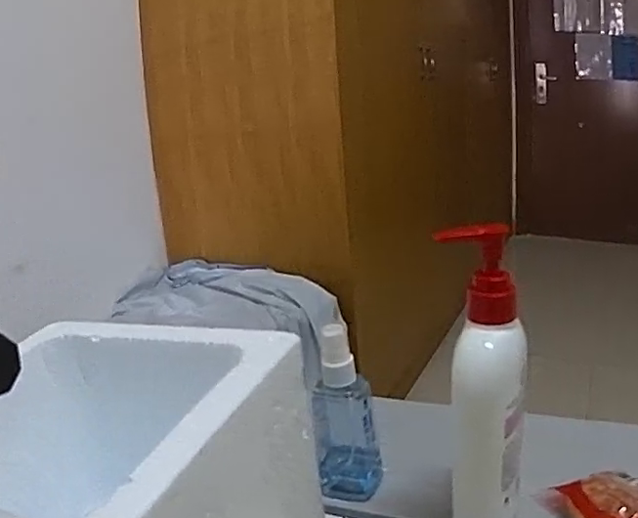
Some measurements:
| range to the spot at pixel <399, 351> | 190.8 centimetres |
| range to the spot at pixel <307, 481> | 30.1 centimetres |
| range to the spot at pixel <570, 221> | 363.5 centimetres |
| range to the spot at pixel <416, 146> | 194.9 centimetres |
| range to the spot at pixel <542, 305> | 265.6 centimetres |
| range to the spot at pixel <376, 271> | 169.0 centimetres |
